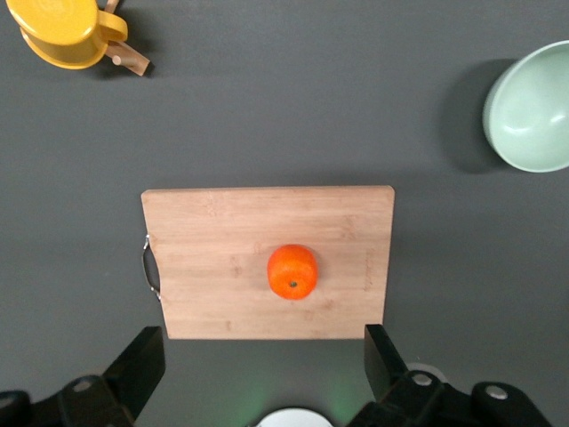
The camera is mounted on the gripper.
pixel <14, 269> z-depth = 50.9 centimetres
range pixel <517, 209> to pixel <16, 155> = 67.0 centimetres
measured distance pixel <214, 182> to pixel <520, 124> = 38.8 centimetres
pixel <517, 209> range from camera = 46.2 centimetres
